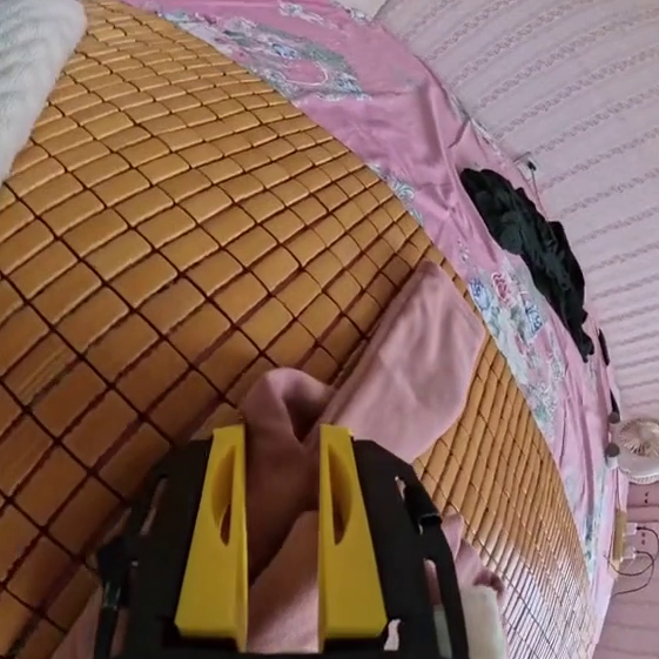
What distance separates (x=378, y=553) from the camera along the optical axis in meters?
0.06

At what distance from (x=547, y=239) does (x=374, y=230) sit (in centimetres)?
59.8

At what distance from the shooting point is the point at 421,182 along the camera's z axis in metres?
0.47

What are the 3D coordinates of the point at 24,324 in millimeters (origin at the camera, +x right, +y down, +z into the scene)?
(-165, -16, 134)

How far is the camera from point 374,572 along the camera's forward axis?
5.7 cm

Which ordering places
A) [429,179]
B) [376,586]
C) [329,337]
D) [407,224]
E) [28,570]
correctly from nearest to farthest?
[376,586], [28,570], [329,337], [407,224], [429,179]

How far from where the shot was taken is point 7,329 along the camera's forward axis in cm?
12.7

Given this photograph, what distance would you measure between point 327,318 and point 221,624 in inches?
8.90

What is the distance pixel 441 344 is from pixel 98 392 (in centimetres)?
28.0

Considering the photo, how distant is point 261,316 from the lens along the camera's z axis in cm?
22.4

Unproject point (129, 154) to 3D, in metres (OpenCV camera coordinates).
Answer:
(-0.145, -0.148, 0.216)

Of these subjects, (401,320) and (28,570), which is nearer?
(28,570)

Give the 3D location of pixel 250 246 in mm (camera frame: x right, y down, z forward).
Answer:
(-57, -64, 244)

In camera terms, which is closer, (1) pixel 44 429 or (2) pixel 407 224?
(1) pixel 44 429

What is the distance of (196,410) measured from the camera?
0.17 m

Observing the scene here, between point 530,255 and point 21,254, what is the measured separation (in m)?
0.80

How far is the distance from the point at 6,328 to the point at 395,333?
0.27 m

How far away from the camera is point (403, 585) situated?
0.05m

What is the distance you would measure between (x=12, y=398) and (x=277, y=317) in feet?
0.57

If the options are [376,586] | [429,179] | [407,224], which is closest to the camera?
[376,586]

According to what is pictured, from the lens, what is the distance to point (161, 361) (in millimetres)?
172

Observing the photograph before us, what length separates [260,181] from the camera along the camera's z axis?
282 mm

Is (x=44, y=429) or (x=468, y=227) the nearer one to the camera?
(x=44, y=429)
